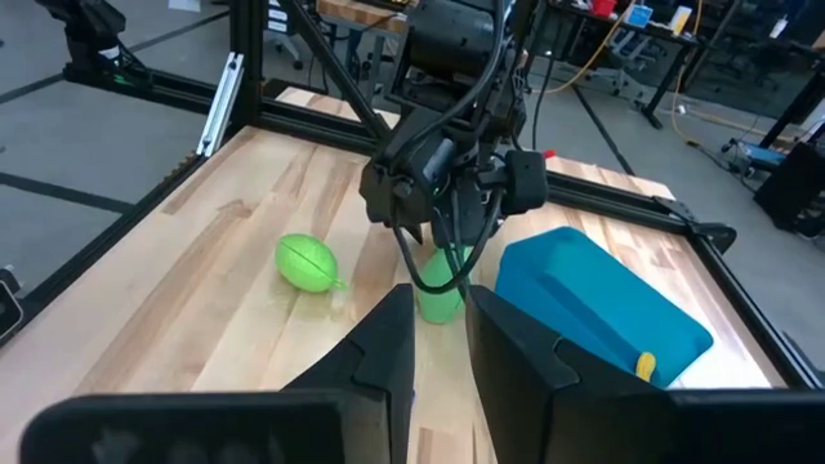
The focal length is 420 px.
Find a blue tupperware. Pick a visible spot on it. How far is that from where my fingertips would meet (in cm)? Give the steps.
Where the fingertips would meet: at (450, 304), depth ≈ 10.9 cm
Blue tupperware: at (565, 282), depth ≈ 51.1 cm
Ahead = object depth − fingertip depth = 51.1 − 10.9 = 40.2 cm
Right of the fingertips ≈ 17.9 cm
Down from the fingertips ≈ 4.2 cm
Distance = √(ahead² + right² + down²) = √(40.2² + 17.9² + 4.2²) = 44.2 cm
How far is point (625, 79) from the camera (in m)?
4.562
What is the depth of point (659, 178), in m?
3.187
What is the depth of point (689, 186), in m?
3.197
